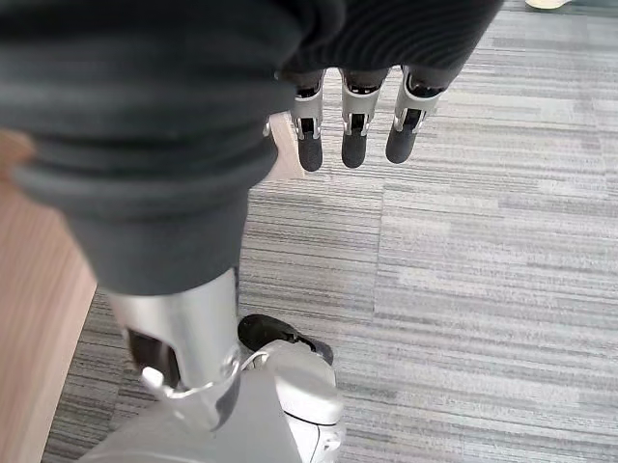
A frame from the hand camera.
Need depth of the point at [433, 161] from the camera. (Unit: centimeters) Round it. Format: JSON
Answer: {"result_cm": 59}
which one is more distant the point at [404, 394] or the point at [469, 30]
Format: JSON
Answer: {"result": "point at [404, 394]"}
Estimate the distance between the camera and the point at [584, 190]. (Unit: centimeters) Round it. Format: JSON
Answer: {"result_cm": 55}
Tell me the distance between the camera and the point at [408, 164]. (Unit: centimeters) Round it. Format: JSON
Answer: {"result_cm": 60}
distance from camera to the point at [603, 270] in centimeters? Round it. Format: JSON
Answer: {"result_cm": 51}
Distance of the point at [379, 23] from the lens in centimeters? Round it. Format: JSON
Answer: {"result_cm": 7}
